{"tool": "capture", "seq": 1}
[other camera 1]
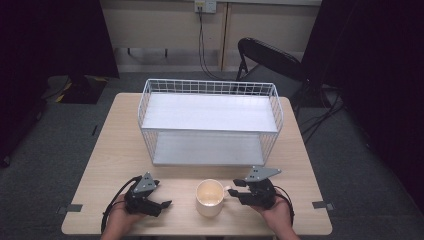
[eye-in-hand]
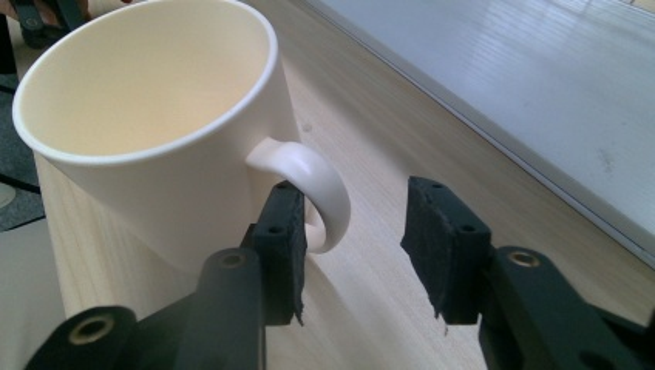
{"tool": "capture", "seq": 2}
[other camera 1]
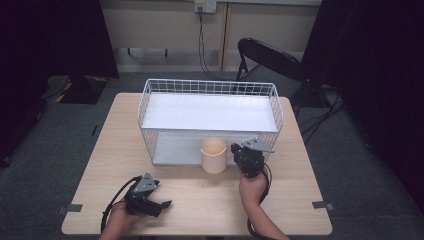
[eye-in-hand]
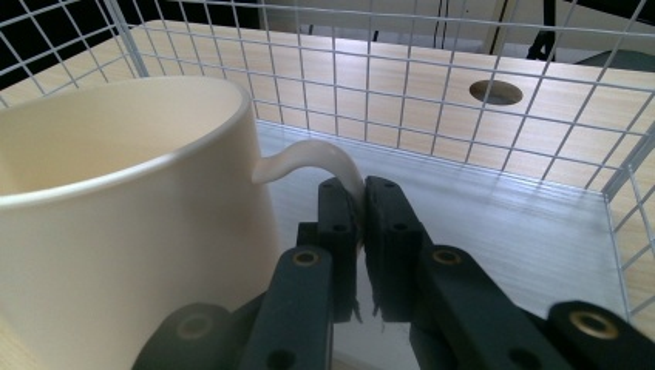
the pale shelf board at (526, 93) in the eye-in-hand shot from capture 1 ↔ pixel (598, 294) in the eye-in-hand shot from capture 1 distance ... 10.9cm
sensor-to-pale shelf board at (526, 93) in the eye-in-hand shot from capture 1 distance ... 18.8cm
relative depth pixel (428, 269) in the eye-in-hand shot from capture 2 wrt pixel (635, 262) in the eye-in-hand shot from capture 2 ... -12.2cm
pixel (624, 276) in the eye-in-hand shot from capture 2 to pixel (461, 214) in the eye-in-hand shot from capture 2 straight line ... 9.0cm
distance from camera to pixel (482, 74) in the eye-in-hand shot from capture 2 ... 37.1cm
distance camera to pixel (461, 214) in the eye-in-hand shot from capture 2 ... 21.2cm
